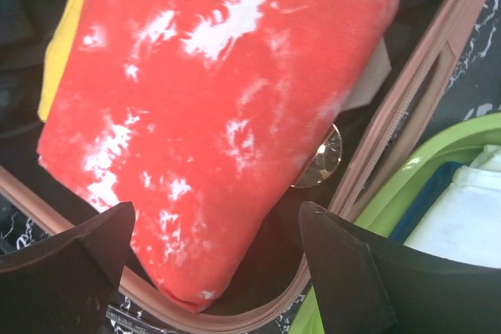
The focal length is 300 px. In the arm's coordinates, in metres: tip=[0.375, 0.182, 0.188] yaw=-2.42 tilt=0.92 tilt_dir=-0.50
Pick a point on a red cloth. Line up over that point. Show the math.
Red cloth: pixel (206, 86)
Spot straight below the gripper: (251, 196)
Offset right in the image ≈ -0.042 m
Offset up in the image ≈ 0.081 m
Image right, in the arm's axes = (cos(yaw), sin(yaw)) = (cos(-2.42), sin(-2.42)) = (-0.751, -0.661)
Image up, in the arm's axes = (-sin(yaw), cos(yaw)) = (0.661, -0.751)
Move = offset right × image right + offset up × image up = -0.042 × (-0.751, -0.661) + 0.081 × (0.661, -0.751) = (0.085, -0.033) m
Goal = tip + move = (0.375, 0.182) + (0.085, -0.033) = (0.460, 0.149) m
Length of the move = √(0.085² + (-0.033)²) = 0.091 m
Lined up before moving (within 0.02 m)? 0.091 ≥ 0.02, so no
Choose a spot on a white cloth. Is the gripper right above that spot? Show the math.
White cloth: pixel (465, 231)
Spot straight below the gripper: (251, 196)
Offset right in the image ≈ 0.140 m
Offset up in the image ≈ -0.029 m
Image right, in the arm's axes = (cos(yaw), sin(yaw)) = (cos(-2.42), sin(-2.42)) = (-0.751, -0.661)
Image up, in the arm's axes = (-sin(yaw), cos(yaw)) = (0.661, -0.751)
Move = offset right × image right + offset up × image up = 0.140 × (-0.751, -0.661) + (-0.029) × (0.661, -0.751) = (-0.124, -0.071) m
Goal = tip + move = (0.375, 0.182) + (-0.124, -0.071) = (0.251, 0.111) m
Length of the move = √((-0.124)² + (-0.071)²) = 0.143 m
Lined up (within 0.02 m)? 0.143 ≥ 0.02, so no
